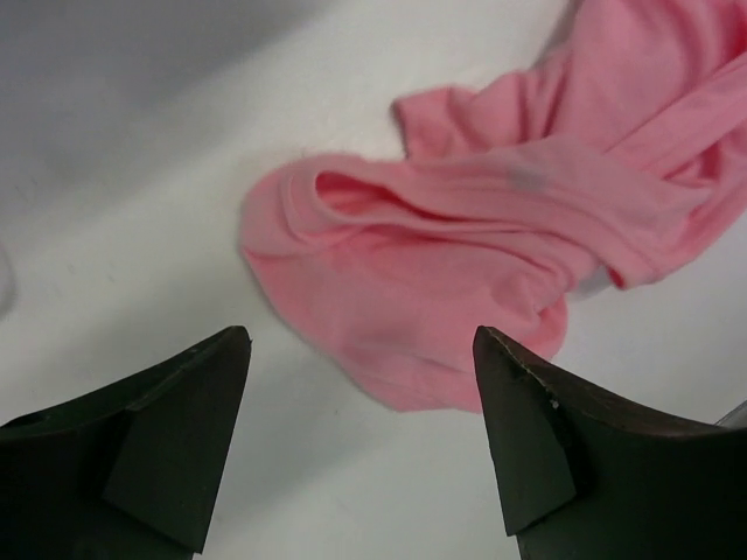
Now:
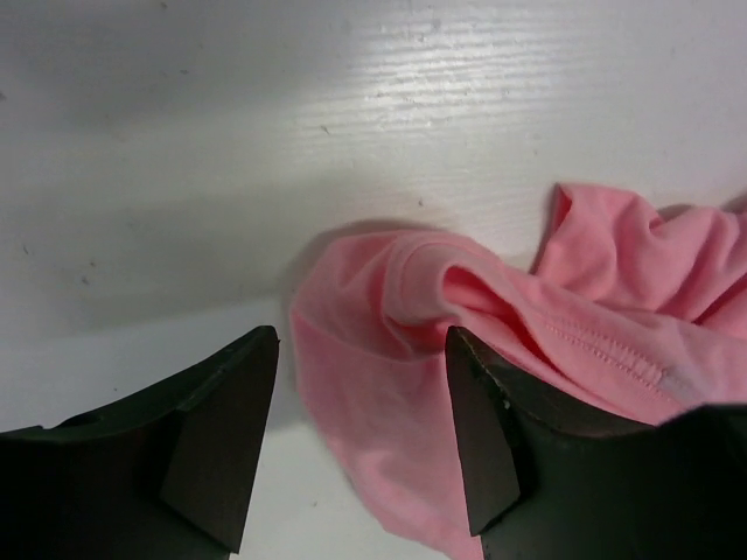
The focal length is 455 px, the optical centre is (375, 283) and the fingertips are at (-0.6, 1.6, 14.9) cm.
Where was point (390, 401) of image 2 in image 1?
[331, 282]
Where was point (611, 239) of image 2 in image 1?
[447, 121]
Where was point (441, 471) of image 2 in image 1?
[396, 317]
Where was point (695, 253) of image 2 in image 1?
[515, 102]
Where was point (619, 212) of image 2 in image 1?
[445, 103]
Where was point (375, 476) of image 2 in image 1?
[350, 346]
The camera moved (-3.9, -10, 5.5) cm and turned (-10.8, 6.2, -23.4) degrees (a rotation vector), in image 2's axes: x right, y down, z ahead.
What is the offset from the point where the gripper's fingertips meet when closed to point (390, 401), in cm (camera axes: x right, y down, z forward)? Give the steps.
In image 1: (331, 282)
Lens distortion: small
Without the rotation = (331, 282) rotated by (10.8, -6.2, 23.4) degrees = (302, 168)
Shift in y = 168 - 401 = -233 px
Pixels from centre = 168 - 283 = -115 px
Depth = (focal length * move down - pixels from centre * move ahead) / shift = (455 * (-10) - (-115) * 5.5) / (-233) = (-4550 - (-632.5)) / (-233) = -3917.5 / (-233) = 16.8 cm
Right of the camera = (x - centre x) * depth / focal length = (390 - 375) * 16.8 / 455 = 0.6 cm
Down from the camera = (y - centre y) * depth / focal length = (401 - 283) * 16.8 / 455 = 4.4 cm
Offset = (right, down, depth) - fingertips = (0.6, 4.4, 16.8) - (-0.6, 1.6, 14.9) = (1.2, 2.8, 1.9) cm
Between the fingers? no
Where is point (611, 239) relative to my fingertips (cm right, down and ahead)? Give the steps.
In image 1: (447, 121)
Lens distortion: small
Without the rotation = (447, 121) rotated by (10.8, -6.2, 23.4) degrees = (482, 59)
Shift in y = 59 - 239 = -180 px
Pixels from centre = 59 - 283 = -224 px
Depth = (focal length * move down - pixels from centre * move ahead) / shift = (455 * (-10) - (-224) * 5.5) / (-180) = (-4550 - (-1232)) / (-180) = -3318 / (-180) = 18.4 cm
Right of the camera: about 9.7 cm
Down from the camera: about -1.8 cm
Offset = (right, down, depth) - fingertips = (9.7, -1.8, 18.4) - (-0.6, 1.6, 14.9) = (10.3, -3.4, 3.5) cm
Between the fingers? no
